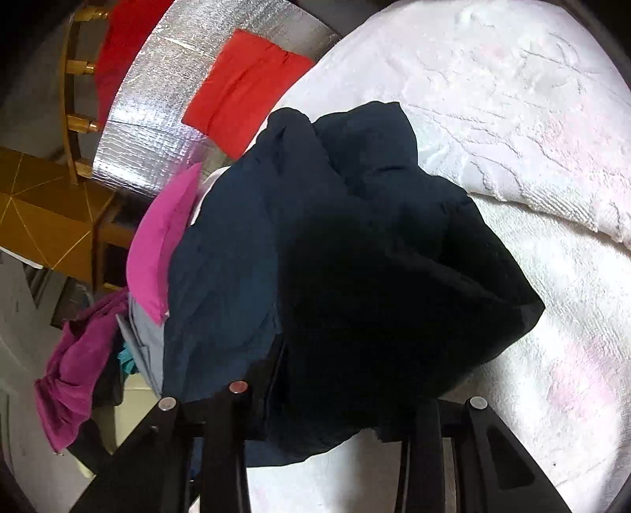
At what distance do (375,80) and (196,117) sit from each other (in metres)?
0.717

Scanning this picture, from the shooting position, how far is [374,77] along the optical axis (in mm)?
203

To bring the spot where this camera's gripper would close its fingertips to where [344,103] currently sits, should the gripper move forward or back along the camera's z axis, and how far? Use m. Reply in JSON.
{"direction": "forward", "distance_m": 0.105}

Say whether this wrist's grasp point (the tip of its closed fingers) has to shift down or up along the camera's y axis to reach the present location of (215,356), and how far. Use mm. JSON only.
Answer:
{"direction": "down", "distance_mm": 25}

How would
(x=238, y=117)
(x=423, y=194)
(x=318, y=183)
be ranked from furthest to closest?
(x=238, y=117), (x=318, y=183), (x=423, y=194)

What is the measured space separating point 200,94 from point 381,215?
868 mm

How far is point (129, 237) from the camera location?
0.741 metres

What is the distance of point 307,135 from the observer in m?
0.158

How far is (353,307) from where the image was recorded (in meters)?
0.094

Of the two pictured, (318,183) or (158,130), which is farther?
(158,130)

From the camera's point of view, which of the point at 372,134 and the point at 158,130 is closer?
the point at 372,134

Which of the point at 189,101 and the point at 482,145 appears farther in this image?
the point at 189,101

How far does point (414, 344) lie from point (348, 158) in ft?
0.340

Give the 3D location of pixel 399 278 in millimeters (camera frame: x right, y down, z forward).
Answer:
(30, 0, 86)

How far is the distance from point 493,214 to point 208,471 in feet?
0.480

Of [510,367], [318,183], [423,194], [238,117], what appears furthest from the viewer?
[238,117]

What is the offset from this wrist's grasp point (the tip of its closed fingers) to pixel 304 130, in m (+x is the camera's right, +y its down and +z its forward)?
(-0.012, -0.153, 0.037)

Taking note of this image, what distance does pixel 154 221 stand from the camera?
47.6 cm

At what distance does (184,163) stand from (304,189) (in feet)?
3.098

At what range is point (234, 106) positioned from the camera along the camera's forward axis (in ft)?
1.824

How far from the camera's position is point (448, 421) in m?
0.065

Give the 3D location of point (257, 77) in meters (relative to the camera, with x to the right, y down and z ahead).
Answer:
(-0.177, -0.576, 0.502)

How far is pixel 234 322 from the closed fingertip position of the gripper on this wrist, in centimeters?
7.4

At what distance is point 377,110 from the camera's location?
13.8 centimetres

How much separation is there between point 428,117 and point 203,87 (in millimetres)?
818

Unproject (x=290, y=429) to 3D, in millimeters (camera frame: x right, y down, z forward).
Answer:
(-14, 75, 104)

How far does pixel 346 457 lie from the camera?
0.124m
